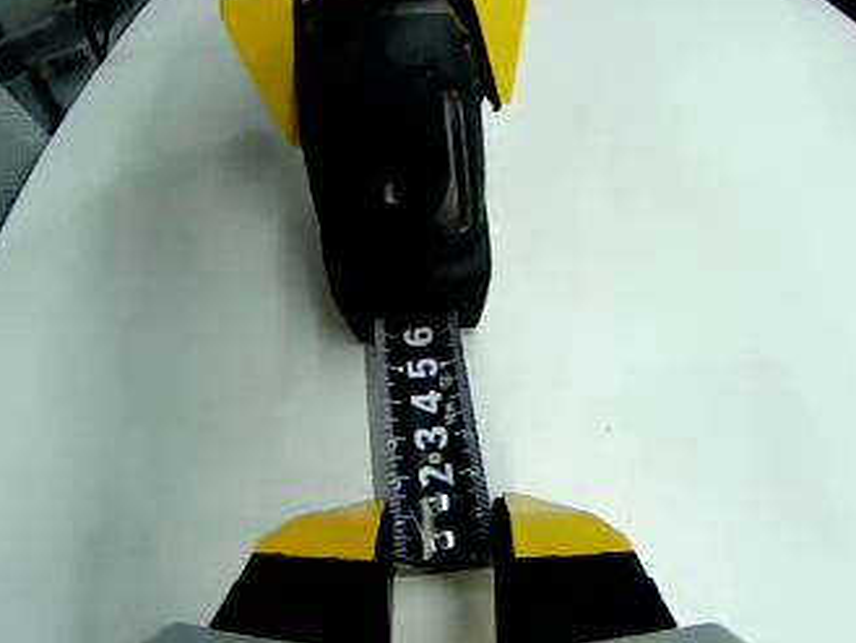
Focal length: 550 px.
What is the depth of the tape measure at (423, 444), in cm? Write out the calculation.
True size ≈ 2.3 cm
Edges: (381, 451), (476, 436)
Size in pixels = √((476 - 381)² + (451 - 436)²) = 96 px
Distance = focal length · true size / size in pixels = 550 · 2.3 / 96 = 13.2 cm
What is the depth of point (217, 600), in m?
0.11
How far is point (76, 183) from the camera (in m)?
0.22
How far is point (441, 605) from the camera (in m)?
0.11
